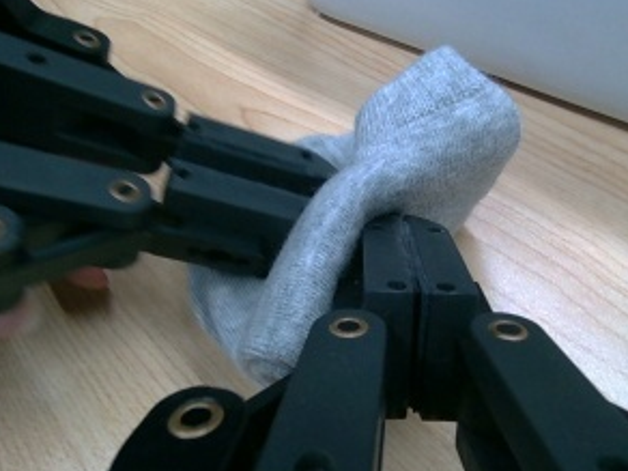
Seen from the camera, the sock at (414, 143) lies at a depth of 8.9cm.
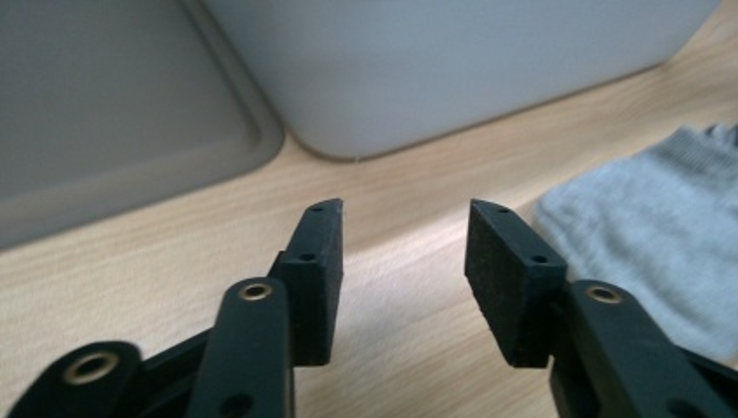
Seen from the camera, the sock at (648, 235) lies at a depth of 16.5cm.
